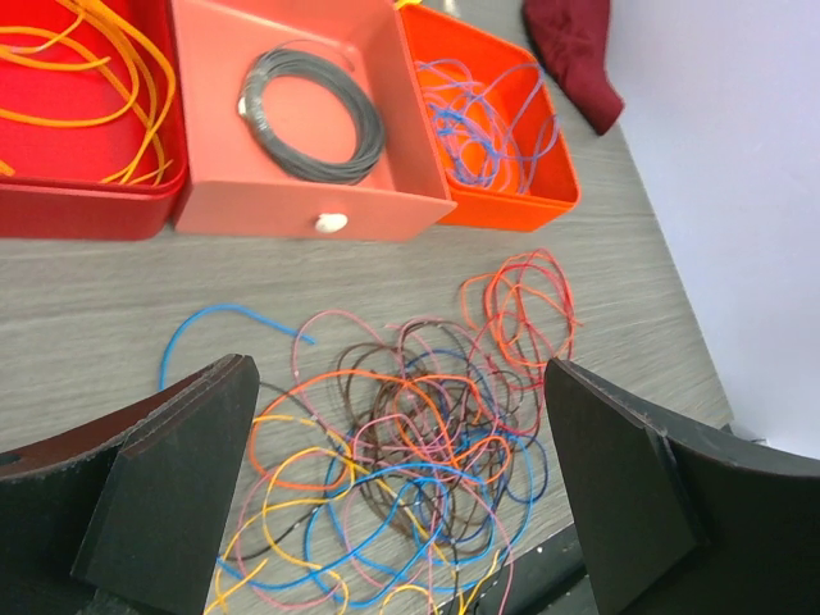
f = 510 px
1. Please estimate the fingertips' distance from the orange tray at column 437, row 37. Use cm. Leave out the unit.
43.1
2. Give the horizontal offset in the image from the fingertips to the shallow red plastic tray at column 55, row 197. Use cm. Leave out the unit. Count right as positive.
-16.2
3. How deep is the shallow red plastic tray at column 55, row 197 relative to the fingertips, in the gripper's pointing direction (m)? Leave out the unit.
0.110
